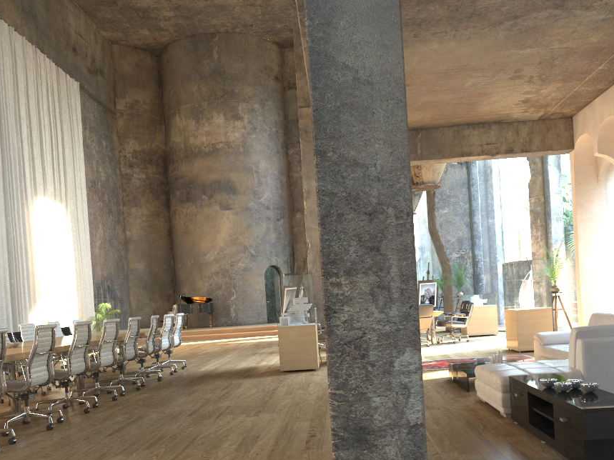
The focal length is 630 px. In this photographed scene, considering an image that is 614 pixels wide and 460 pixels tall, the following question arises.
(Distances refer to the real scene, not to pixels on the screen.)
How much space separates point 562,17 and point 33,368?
6418 mm

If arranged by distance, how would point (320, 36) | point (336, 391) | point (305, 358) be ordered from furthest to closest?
point (305, 358) → point (320, 36) → point (336, 391)

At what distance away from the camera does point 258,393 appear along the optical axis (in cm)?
751

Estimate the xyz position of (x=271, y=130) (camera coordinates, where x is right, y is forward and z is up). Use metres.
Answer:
(-1.38, 25.73, 3.90)

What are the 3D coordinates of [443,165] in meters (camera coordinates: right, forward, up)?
(3.24, 15.23, 1.51)

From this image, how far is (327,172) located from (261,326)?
1945 cm

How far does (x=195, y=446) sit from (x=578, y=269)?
7958 mm

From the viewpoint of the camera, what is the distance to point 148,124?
26.1 meters

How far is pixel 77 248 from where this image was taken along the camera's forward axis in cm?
1974

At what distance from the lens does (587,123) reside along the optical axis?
10105mm

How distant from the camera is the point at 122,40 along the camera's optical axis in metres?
25.4

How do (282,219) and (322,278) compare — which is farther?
(282,219)

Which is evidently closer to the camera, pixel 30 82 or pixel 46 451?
pixel 46 451

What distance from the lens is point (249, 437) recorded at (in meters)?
4.97

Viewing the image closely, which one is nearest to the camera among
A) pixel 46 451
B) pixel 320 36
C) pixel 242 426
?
pixel 320 36

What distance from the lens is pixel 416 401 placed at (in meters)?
2.87

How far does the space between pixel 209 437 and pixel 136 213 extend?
21.1 metres

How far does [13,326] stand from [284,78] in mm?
15727

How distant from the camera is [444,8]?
21.2ft

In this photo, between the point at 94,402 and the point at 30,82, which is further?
the point at 30,82

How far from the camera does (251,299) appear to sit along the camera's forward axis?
24.2 m

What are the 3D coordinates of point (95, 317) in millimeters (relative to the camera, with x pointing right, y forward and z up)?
(-7099, 20933, -2928)

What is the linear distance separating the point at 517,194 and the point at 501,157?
309 inches
